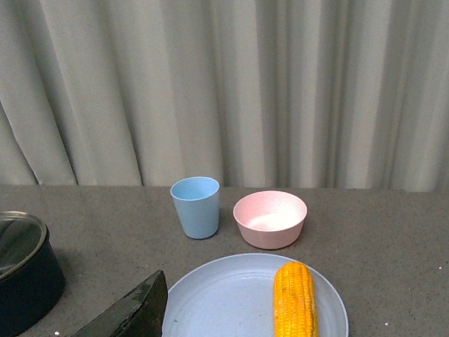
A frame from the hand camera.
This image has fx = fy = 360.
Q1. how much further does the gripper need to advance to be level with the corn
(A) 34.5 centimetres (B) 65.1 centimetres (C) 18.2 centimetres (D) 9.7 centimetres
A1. C

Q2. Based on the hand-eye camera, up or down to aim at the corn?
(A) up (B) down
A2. B

